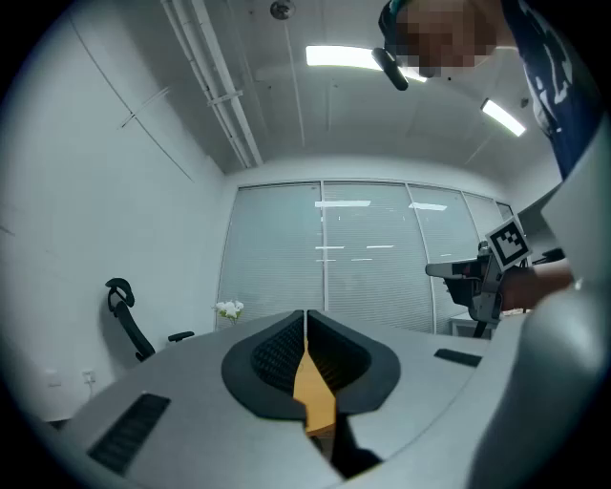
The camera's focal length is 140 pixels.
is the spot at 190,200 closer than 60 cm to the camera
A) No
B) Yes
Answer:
A) No
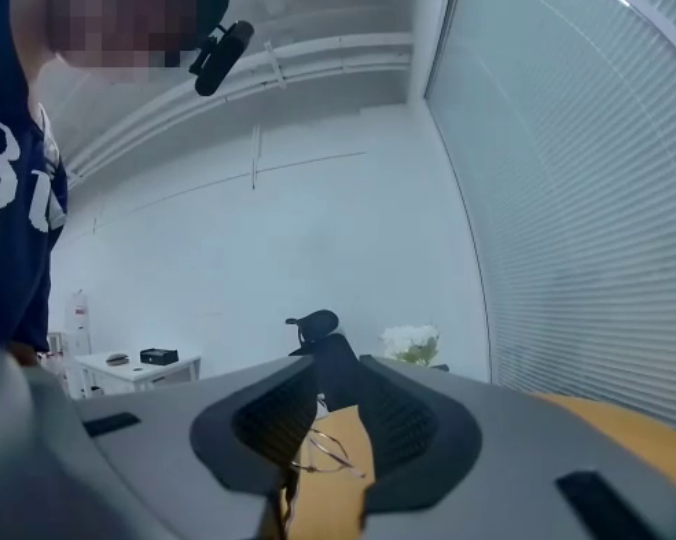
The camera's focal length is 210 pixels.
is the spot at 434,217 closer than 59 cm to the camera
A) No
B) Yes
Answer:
A) No
